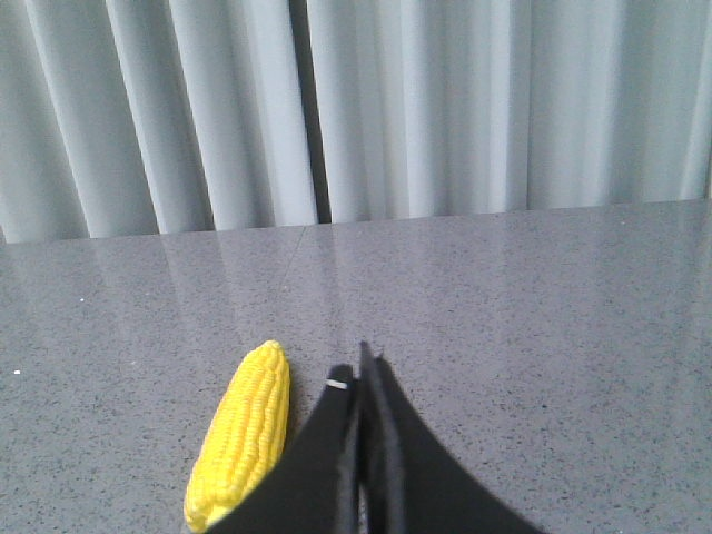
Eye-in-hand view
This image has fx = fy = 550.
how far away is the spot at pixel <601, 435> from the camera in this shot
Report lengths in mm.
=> 369 millimeters
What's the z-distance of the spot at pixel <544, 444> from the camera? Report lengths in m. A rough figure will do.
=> 0.37 meters
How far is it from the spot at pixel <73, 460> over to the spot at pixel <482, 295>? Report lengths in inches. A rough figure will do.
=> 15 inches
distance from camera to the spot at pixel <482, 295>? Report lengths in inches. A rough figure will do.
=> 22 inches
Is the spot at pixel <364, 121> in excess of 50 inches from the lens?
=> no
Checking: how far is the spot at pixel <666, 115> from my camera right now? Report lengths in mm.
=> 727 millimeters
